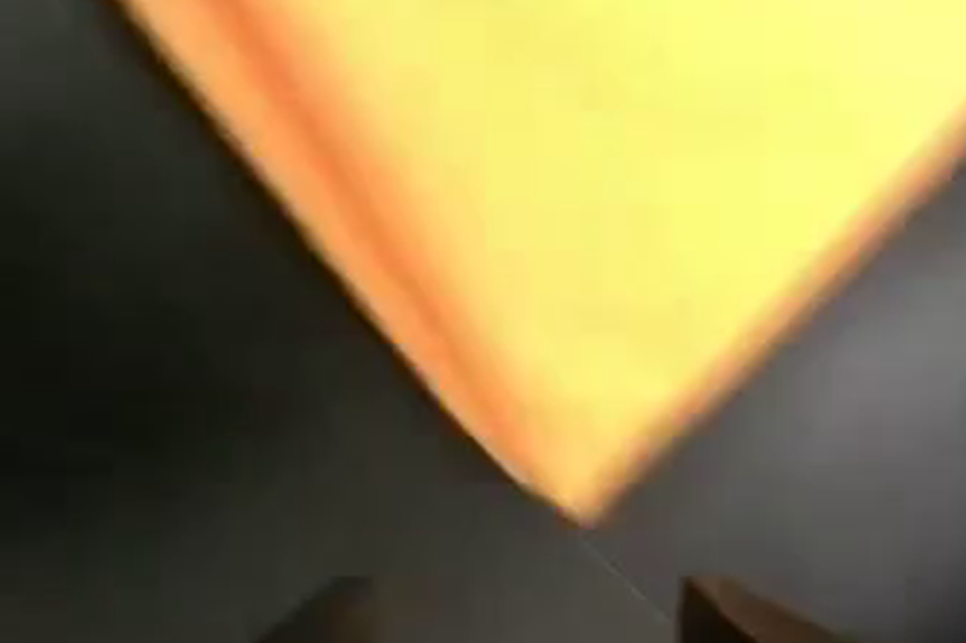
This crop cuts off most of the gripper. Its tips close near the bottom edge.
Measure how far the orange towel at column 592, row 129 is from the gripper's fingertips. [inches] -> 3.5 in.
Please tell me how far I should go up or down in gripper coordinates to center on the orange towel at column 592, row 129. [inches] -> Up 2.1 in.
